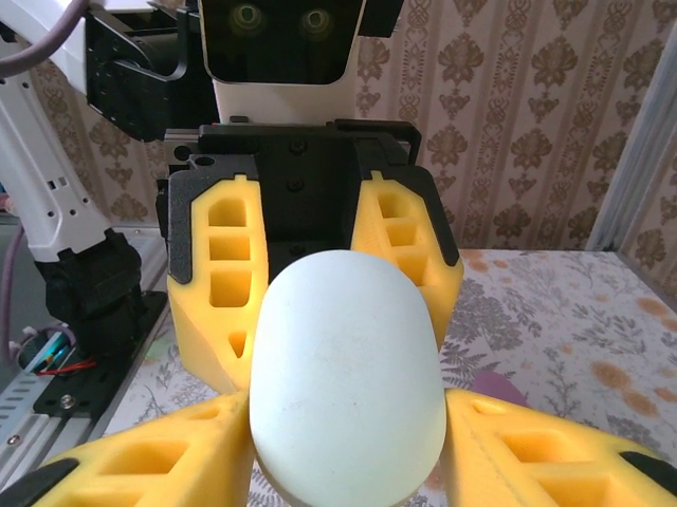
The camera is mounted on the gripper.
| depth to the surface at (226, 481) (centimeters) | 7.3 |
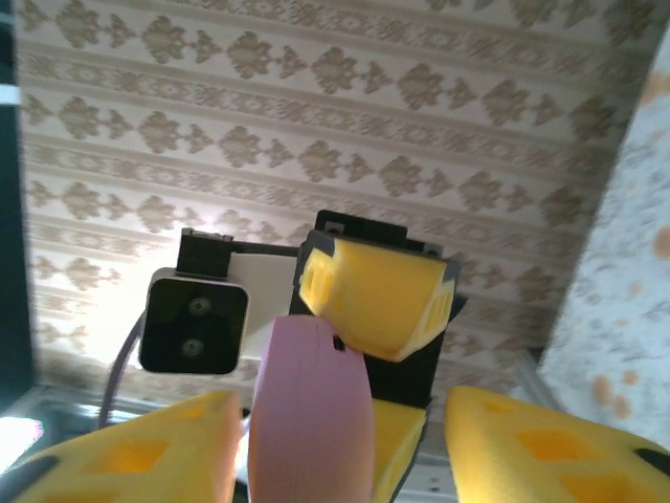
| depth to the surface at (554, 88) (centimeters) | 62.3 |
